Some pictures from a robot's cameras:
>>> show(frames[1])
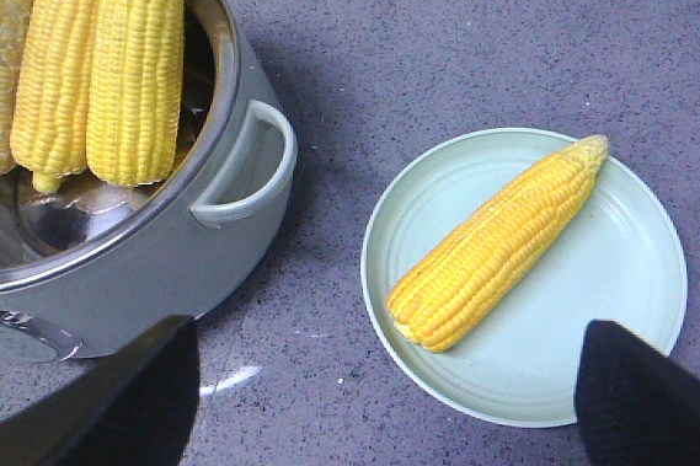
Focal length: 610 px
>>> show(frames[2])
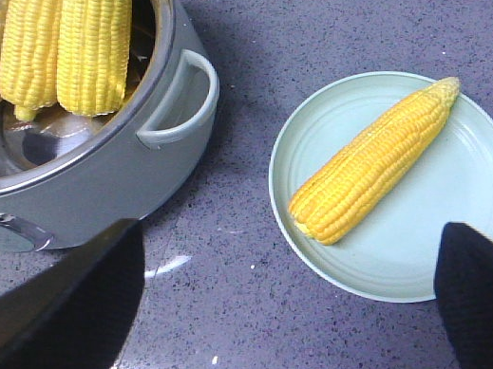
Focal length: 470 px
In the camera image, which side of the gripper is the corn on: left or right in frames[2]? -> right
